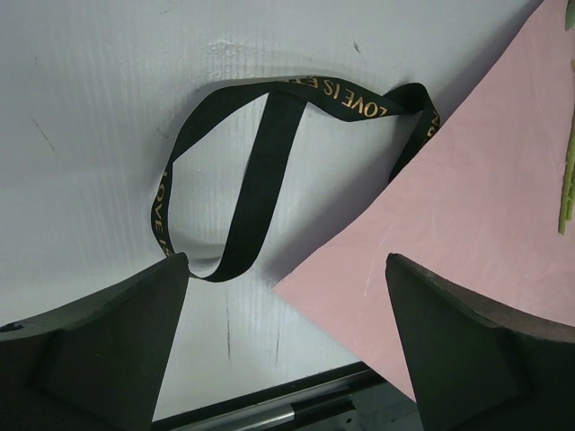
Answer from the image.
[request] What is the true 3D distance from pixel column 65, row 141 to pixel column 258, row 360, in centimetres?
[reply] ~20.8 centimetres
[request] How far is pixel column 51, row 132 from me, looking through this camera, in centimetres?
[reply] ~16.5 centimetres
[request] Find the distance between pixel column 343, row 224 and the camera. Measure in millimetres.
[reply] ~256 millimetres
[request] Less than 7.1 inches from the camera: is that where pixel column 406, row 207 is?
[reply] no
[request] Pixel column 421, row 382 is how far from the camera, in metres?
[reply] ~0.102 metres
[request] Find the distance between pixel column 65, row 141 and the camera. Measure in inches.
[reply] ~6.6 inches
